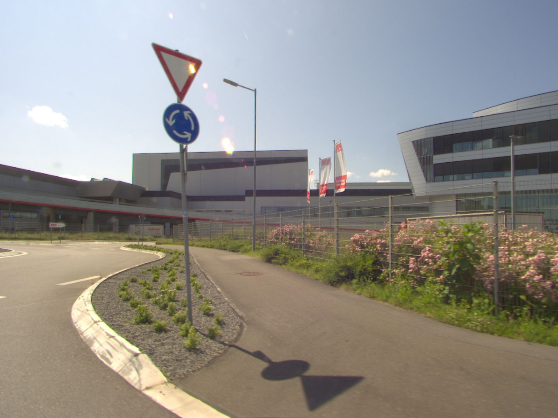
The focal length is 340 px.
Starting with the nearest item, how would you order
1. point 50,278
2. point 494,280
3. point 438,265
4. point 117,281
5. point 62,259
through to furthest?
point 494,280 < point 438,265 < point 117,281 < point 50,278 < point 62,259

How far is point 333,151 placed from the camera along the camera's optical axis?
97.4ft

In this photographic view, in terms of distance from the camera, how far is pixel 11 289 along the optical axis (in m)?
7.54

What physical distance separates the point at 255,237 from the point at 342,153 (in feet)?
47.5

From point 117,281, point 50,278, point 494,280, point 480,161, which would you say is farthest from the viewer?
point 480,161

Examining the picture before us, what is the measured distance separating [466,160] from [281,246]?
4731 centimetres

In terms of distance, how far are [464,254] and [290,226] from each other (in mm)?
9524

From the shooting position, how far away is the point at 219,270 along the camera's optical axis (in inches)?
430

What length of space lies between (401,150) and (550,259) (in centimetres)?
5739

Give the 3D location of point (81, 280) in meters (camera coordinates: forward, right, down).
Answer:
(9.03, -5.33, 1.86)

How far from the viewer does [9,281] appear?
853 cm

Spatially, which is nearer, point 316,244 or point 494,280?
point 494,280

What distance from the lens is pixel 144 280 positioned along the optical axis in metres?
9.00

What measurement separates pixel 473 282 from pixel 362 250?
3124 millimetres

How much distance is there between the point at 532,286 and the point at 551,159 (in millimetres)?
51541

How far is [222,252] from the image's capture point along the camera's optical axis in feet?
65.3

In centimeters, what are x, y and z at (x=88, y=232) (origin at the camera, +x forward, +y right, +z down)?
(5002, -2842, 342)

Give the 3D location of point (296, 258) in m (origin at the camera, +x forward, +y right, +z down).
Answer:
(12.29, 0.62, 1.70)

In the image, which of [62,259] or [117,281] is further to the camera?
[62,259]

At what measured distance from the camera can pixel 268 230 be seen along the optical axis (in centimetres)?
1666

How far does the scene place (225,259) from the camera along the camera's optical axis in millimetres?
14861

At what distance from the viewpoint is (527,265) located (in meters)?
5.71

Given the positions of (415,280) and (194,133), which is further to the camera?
(415,280)
